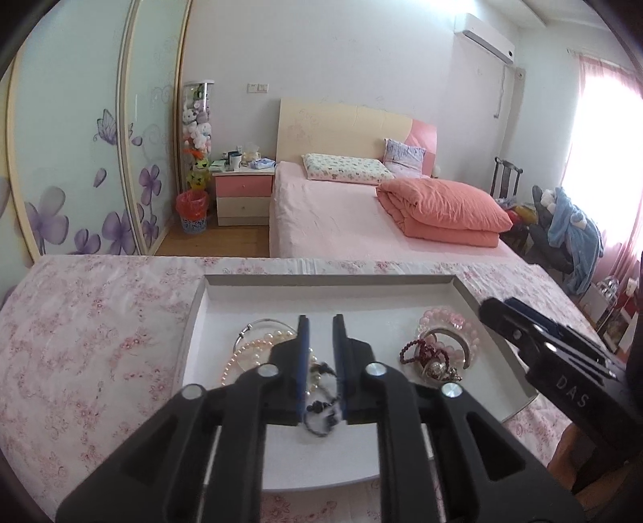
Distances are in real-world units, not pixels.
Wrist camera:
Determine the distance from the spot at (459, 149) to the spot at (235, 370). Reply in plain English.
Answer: Estimated: 2.87 meters.
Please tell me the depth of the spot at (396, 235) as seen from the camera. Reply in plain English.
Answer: Roughly 1.17 meters.
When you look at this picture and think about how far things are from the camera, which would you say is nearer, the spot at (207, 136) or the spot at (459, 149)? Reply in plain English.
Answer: The spot at (207, 136) is the nearer one.
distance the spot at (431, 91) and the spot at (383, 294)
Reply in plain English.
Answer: ~2.46 meters
